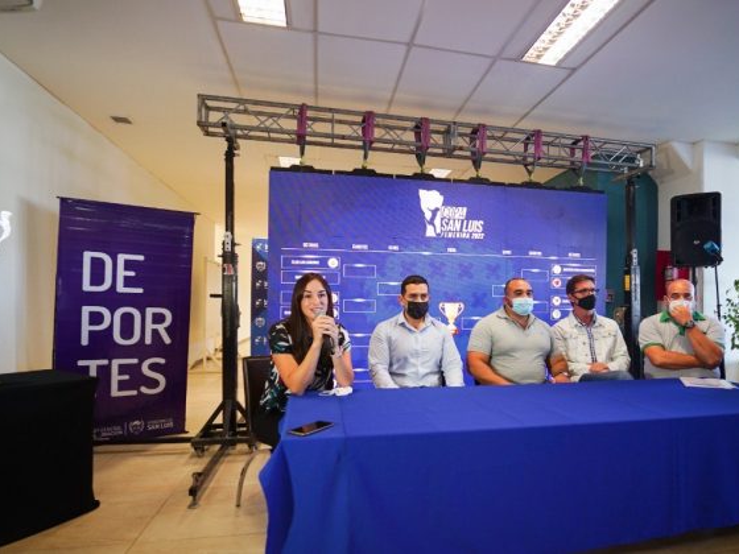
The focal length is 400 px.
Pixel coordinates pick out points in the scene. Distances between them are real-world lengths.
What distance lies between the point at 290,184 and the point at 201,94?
3.25ft

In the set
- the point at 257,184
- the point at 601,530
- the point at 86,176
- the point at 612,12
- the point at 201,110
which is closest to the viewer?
the point at 601,530

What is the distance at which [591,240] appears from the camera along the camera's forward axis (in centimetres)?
405

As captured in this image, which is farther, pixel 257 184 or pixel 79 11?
pixel 257 184

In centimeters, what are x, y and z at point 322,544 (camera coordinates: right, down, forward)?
(-13, 77, 118)

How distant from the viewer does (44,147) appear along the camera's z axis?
3.77m

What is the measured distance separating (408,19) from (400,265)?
6.55 ft

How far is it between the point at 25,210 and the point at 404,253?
3.13 meters

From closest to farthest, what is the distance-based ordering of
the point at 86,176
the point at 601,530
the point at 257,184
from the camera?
1. the point at 601,530
2. the point at 86,176
3. the point at 257,184

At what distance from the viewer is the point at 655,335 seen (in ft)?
8.35

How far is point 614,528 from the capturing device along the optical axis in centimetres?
133

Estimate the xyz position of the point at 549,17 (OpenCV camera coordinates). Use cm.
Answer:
(118, -169, 253)

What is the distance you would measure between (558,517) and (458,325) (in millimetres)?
2625

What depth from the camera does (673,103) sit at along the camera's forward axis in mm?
3481

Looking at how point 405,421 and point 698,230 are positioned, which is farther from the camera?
point 698,230

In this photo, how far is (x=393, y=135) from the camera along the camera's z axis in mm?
3745

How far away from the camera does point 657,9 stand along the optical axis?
2.37 meters

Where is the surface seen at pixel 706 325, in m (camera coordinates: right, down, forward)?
(2.22, 0.32, 2.46)

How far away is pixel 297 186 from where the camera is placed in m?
3.75

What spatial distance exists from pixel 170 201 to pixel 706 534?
772cm

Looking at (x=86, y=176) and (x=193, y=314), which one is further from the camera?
(x=193, y=314)

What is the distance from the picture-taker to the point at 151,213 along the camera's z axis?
11.6 feet

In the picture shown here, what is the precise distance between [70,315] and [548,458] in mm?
3481
